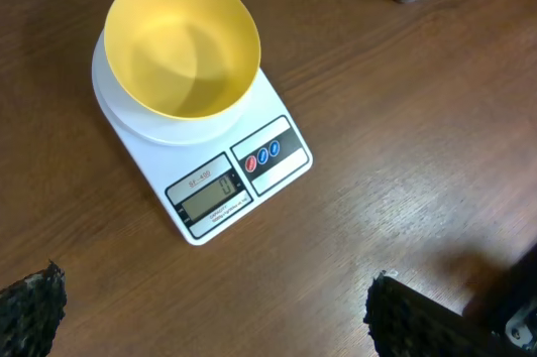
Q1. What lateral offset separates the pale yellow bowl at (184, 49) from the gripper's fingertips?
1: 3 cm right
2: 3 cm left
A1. 2

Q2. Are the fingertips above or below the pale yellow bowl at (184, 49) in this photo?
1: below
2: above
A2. 1

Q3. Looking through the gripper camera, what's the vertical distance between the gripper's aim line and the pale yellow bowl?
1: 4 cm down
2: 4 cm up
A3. 2

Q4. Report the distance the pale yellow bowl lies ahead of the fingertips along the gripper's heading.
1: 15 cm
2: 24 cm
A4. 2

